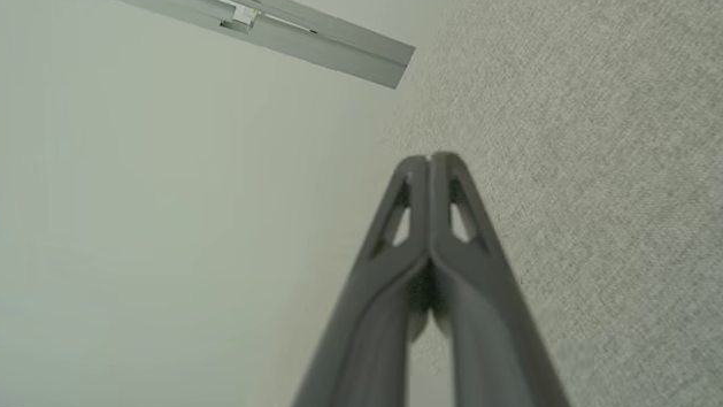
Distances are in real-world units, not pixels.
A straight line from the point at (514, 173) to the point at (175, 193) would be 741 mm long.
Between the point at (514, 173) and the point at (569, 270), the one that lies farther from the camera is the point at (514, 173).
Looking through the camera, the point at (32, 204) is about 884 mm away.
